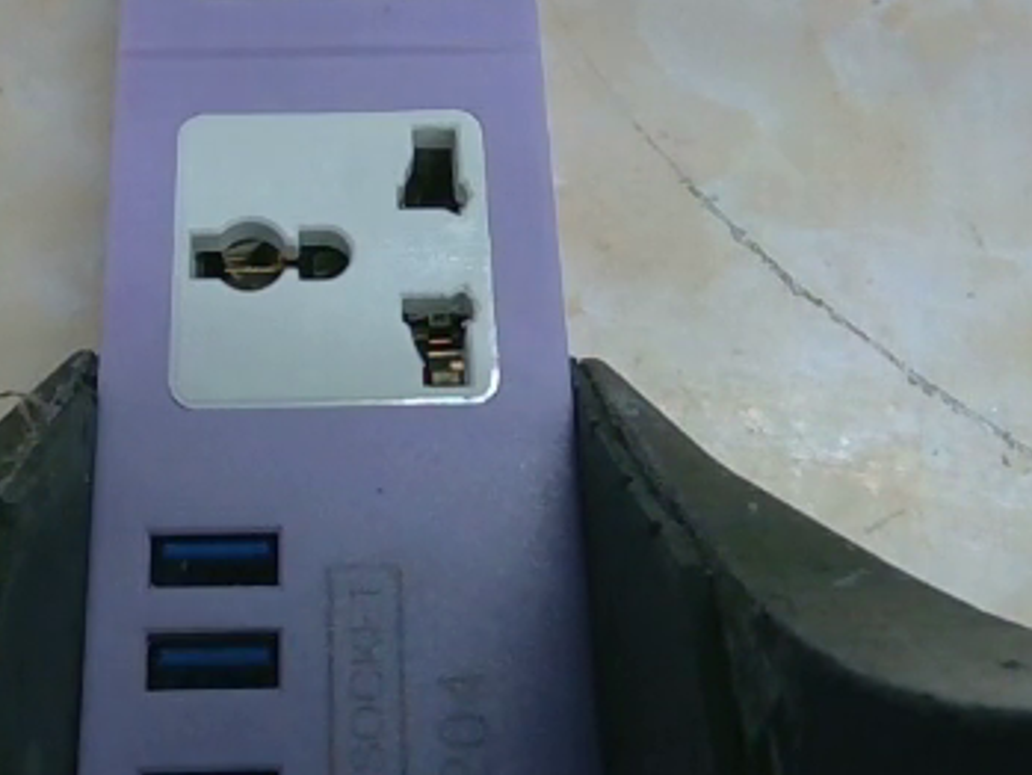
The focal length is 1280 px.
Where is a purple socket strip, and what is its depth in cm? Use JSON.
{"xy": [421, 717], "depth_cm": 11.8}
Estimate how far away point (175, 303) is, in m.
0.134
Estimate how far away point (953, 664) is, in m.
0.067
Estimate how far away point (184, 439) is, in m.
0.128
